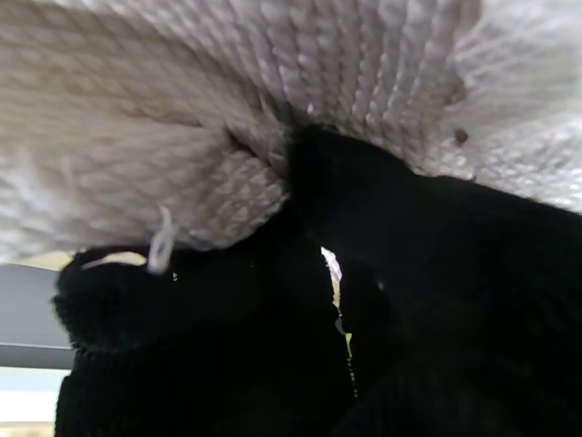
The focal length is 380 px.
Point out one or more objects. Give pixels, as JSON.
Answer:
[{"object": "cloth", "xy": [127, 116]}]

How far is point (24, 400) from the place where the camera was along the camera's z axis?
1.335 feet

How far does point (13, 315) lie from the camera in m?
0.437

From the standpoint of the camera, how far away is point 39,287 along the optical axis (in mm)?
450

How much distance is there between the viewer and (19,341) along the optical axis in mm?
432
